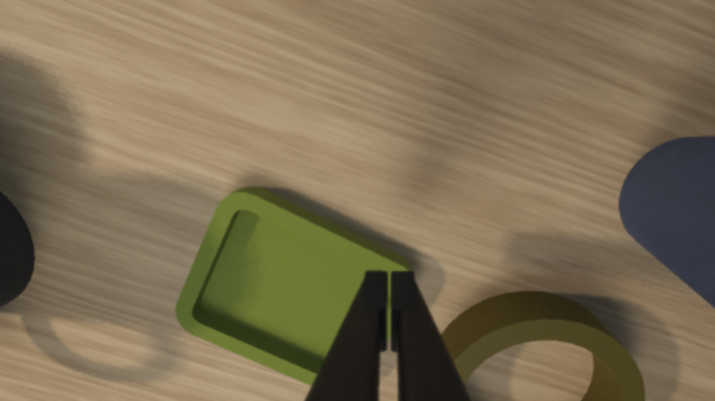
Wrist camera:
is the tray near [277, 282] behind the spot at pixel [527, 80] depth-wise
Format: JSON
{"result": true}
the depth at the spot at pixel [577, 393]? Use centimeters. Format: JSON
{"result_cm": 19.6}
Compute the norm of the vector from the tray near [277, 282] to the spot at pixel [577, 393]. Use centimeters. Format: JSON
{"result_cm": 16.9}
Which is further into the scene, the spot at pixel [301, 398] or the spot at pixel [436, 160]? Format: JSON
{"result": "spot at pixel [301, 398]"}
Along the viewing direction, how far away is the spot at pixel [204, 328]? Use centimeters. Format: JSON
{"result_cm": 18.7}
